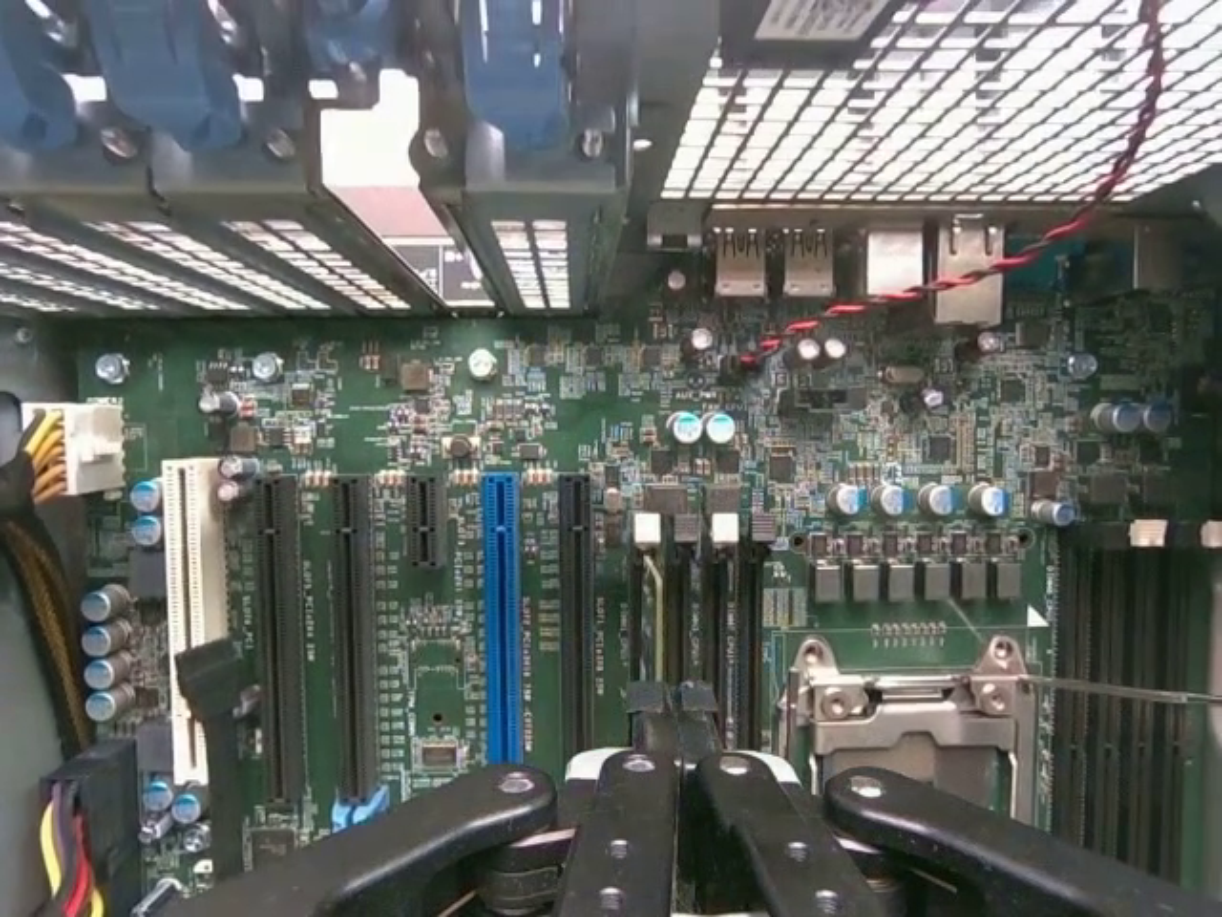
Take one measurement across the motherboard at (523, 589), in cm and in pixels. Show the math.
Real size: about 27.1 cm
Endpoints: (92, 609), (1059, 565)
Size in pixels = sqrt((1059 - 92)^2 + (609 - 565)^2) = 968 px
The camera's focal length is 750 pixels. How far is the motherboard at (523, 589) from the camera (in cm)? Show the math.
Depth = focal length * real size / size in pixels = 750 * 27.1 / 968 = 21.0 cm
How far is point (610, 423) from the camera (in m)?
0.211
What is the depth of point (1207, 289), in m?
0.217
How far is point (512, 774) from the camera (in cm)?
10.1
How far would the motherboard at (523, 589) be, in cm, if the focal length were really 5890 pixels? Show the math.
Depth = focal length * real size / size in pixels = 5890 * 27.1 / 968 = 164.9 cm
